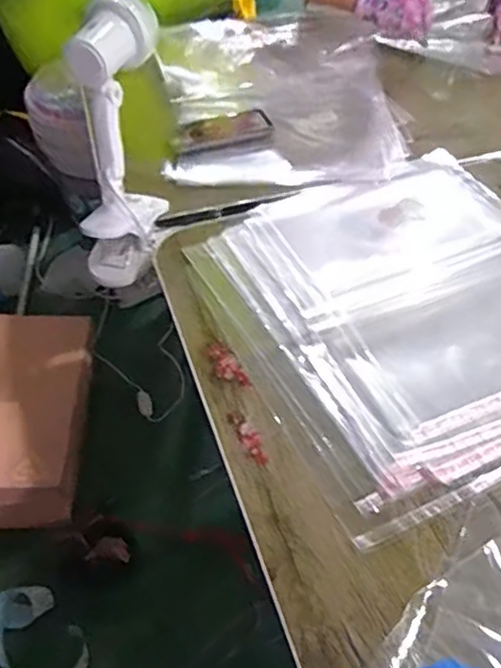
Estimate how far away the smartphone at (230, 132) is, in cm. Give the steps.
Opposite edges: (174, 142), (272, 123)
Real span parallel to the image plane: about 15.0 cm
Apparent span = sqrt((272 - 174)^2 + (142 - 123)^2) = 100 px
Focal length: about 620 px
Depth = focal length * real span / apparent span = 620 * 15.0 / 100 = 93.0 cm
